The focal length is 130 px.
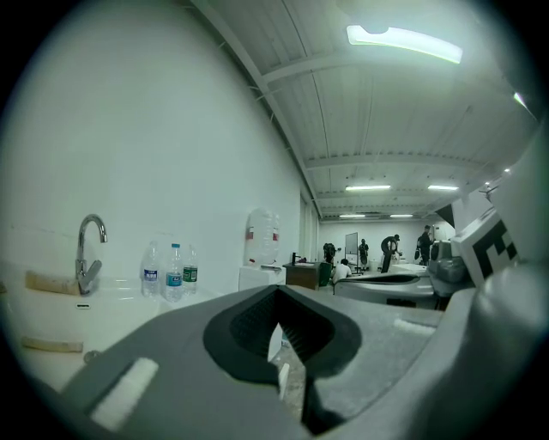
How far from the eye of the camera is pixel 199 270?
0.65 metres

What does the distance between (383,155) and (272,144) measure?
2423 mm

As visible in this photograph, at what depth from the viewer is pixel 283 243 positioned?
1891 mm

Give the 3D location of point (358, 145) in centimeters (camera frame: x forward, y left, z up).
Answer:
(208.7, -161.9, 147.1)

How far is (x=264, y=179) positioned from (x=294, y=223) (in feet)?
4.08

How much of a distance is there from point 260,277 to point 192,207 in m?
0.64

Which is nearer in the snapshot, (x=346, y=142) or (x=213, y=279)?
(x=213, y=279)

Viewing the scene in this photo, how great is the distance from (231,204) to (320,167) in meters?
2.37

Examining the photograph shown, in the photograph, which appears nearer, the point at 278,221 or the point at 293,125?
the point at 278,221

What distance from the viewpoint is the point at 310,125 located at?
1835 millimetres

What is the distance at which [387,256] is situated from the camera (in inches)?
42.90

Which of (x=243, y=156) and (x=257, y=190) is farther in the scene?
(x=257, y=190)

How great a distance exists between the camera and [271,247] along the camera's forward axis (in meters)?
1.02

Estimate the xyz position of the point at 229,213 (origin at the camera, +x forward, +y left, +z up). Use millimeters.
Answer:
(901, 334, 49)

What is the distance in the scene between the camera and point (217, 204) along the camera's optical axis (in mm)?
800

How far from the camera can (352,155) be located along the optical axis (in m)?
2.38

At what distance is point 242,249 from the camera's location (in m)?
1.02
